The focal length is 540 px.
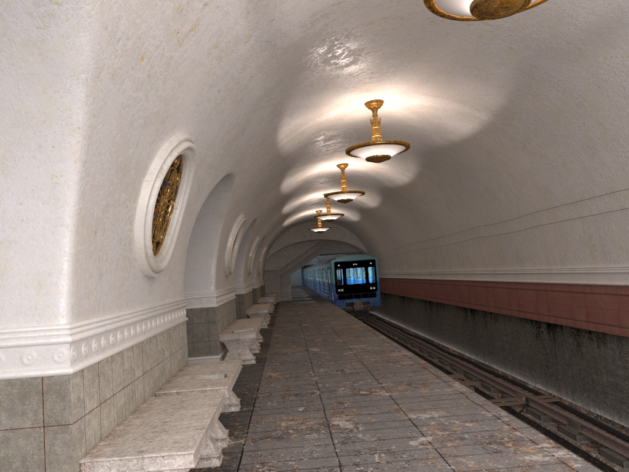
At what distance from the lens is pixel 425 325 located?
1809 centimetres

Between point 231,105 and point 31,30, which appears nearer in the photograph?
point 31,30

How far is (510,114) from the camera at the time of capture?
768cm

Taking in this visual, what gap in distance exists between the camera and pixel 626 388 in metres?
7.43

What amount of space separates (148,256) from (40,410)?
158cm

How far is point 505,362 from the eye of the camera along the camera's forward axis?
1158 centimetres

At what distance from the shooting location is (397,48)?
648cm

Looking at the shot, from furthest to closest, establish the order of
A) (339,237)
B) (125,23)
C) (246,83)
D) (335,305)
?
(339,237) > (335,305) > (246,83) > (125,23)

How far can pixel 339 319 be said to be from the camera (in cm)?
1606

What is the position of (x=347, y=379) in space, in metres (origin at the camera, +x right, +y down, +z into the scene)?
(0.44, 1.87, 7.10)

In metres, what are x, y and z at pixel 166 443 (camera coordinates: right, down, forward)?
(-0.84, 1.18, 3.10)

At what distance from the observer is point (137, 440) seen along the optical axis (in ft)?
10.5

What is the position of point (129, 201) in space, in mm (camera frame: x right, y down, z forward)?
(-1284, -241, 3789)

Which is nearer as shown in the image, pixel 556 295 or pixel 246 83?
pixel 246 83

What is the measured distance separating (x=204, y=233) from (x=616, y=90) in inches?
236

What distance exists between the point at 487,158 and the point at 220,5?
22.5ft

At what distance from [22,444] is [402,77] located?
248 inches

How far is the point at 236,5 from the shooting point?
12.5 feet

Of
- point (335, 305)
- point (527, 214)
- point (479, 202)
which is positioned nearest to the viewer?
point (527, 214)

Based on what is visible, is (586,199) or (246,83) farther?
(586,199)

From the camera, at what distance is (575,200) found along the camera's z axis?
7872 millimetres

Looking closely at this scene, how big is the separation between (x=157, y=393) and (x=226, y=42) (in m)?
2.89

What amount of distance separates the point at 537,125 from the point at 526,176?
147 cm
